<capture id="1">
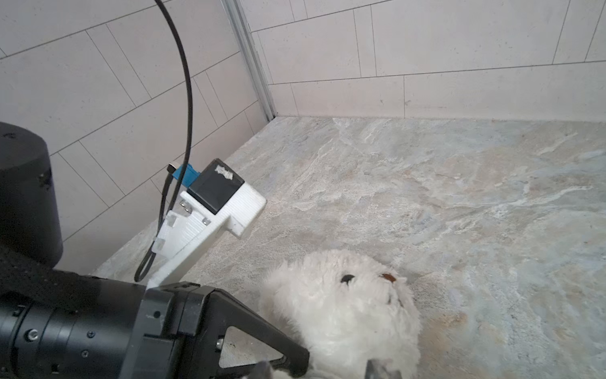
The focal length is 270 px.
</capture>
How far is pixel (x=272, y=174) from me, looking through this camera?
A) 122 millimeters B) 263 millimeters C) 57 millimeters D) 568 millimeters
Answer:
D
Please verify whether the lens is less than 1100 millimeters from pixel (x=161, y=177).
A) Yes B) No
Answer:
A
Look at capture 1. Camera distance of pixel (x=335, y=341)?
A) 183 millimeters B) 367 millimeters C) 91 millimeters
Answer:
A
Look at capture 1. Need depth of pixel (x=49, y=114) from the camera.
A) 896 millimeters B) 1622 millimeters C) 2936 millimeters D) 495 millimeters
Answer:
D
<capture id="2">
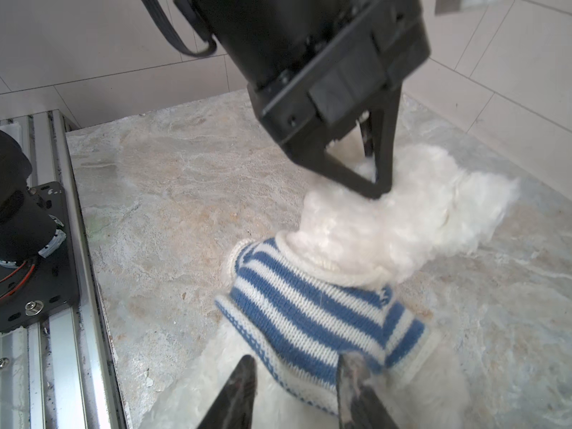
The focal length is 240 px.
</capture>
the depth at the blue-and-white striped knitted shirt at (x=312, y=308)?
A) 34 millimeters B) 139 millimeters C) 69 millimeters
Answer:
B
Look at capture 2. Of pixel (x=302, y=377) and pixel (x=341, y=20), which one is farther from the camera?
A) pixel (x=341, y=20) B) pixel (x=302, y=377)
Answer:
B
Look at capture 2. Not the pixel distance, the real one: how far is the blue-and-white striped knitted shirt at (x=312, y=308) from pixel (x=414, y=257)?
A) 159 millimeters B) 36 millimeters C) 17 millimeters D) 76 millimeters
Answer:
D
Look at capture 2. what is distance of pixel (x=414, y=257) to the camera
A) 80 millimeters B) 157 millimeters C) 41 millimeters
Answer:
B
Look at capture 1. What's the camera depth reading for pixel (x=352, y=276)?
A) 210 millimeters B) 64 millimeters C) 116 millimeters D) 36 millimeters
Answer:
A
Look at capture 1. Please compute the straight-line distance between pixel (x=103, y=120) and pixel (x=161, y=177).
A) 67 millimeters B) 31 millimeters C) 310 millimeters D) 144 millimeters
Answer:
D
